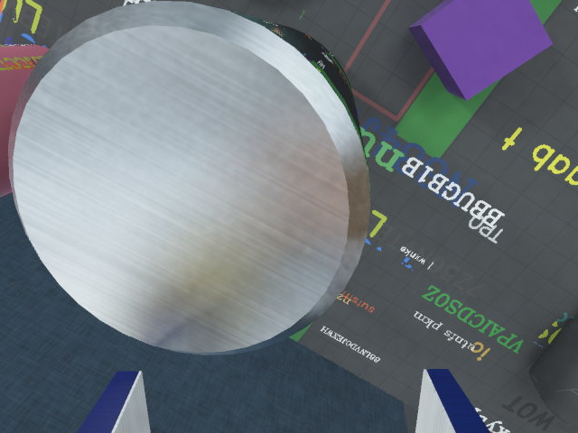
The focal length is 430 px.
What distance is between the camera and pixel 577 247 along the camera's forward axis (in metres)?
0.19

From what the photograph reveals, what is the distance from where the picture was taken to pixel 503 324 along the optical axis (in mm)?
208

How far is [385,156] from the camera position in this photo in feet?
0.60

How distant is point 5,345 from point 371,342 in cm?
49.0

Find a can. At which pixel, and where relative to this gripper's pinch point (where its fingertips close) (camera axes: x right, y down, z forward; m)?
[192, 175], offset (-0.016, -0.054, -0.026)

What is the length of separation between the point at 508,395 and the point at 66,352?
521 millimetres

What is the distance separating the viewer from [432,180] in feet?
0.61

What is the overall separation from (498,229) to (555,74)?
0.215ft

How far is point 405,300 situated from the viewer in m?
0.21

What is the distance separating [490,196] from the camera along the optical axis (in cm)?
18.6

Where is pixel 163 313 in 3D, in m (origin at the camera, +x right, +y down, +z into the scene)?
(-0.027, 0.021, 0.092)

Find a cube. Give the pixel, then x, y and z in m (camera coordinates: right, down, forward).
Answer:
[479,41], at (0.060, -0.055, 0.138)

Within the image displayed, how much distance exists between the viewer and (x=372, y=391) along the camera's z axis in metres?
0.82

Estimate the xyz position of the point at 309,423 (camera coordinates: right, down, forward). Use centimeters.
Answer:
(3.2, 32.1, 67.1)

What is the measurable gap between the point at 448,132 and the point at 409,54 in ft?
0.12

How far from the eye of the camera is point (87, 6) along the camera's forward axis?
17.6 cm
